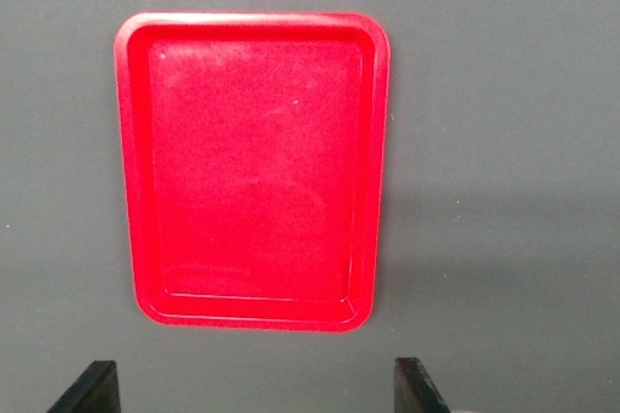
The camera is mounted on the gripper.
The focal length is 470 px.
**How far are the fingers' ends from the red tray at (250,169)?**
Around 14.2 inches.

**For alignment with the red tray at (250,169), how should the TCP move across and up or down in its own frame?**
Left by 1.2 inches, then up by 3.0 inches.

